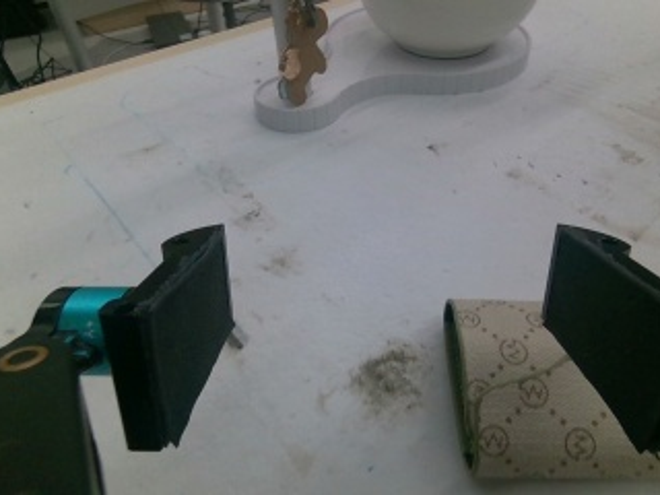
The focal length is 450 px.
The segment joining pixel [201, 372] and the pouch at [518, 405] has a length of 3.6 in.
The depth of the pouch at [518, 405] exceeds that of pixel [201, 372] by 1.5 in.
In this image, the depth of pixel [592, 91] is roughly 12.7 in.
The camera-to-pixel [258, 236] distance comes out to 8.8 in.
